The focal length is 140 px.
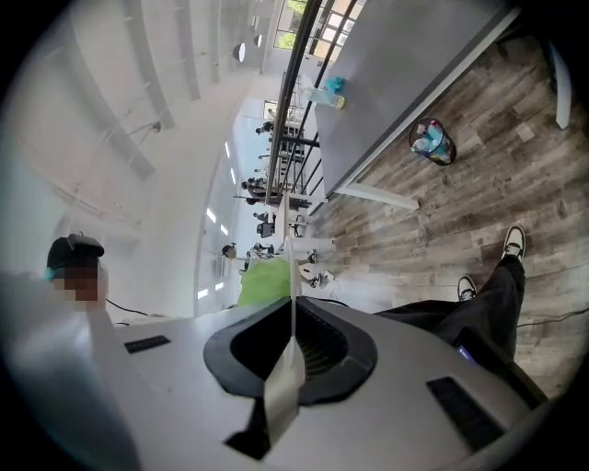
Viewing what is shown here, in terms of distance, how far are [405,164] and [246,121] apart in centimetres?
504.4

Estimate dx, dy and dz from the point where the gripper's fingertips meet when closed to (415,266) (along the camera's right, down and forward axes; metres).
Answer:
(0.796, 0.162, 0.631)

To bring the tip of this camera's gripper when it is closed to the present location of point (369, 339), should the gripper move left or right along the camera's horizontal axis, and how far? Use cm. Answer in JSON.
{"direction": "right", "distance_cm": 4.2}

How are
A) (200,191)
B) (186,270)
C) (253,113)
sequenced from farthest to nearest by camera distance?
(253,113) → (200,191) → (186,270)

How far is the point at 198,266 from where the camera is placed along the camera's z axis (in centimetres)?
207.4

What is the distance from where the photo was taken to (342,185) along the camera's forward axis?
0.542 m

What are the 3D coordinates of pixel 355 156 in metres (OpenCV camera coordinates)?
(0.195, -0.250, 0.397)

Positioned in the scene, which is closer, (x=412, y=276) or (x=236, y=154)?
(x=412, y=276)

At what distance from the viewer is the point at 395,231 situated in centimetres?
92.2

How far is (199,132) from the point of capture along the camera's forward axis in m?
2.335

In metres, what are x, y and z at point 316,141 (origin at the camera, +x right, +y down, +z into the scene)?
(0.195, -0.879, 1.171)

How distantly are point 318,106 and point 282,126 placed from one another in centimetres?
40.4

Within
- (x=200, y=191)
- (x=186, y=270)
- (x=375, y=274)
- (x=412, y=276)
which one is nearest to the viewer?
(x=412, y=276)

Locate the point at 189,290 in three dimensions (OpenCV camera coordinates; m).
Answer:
(-1.752, 0.931, 1.871)

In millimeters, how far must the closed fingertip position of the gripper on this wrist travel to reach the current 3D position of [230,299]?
5024

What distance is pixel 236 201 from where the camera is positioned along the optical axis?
4.276 meters

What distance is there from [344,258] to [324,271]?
1.870 feet

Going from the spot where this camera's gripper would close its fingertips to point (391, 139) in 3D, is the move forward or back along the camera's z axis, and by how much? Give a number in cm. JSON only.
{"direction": "forward", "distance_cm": 19.6}

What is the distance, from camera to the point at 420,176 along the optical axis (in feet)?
2.310

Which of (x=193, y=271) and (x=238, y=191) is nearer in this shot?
(x=193, y=271)

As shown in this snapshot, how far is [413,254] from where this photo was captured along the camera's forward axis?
760mm

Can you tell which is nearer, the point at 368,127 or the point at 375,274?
the point at 368,127

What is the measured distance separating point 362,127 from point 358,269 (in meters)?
1.274

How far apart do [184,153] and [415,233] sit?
3745 millimetres

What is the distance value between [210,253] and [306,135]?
419.3cm

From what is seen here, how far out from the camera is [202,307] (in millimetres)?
3247

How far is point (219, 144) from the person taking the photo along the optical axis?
2519 millimetres
